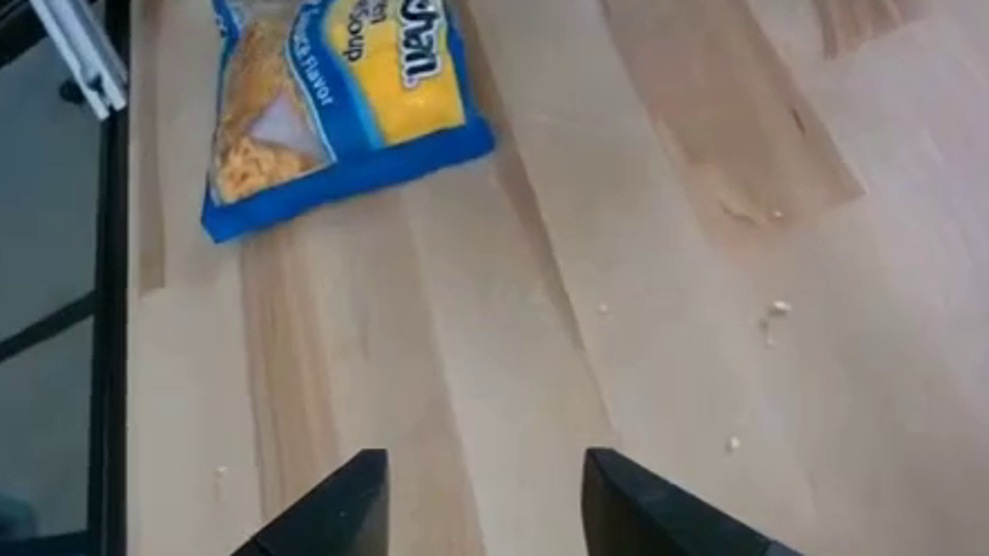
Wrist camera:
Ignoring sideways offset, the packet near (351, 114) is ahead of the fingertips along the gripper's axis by 0.19 metres.
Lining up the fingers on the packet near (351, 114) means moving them 0.04 metres to the left and 0.05 metres up.
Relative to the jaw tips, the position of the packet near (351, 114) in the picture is higher.
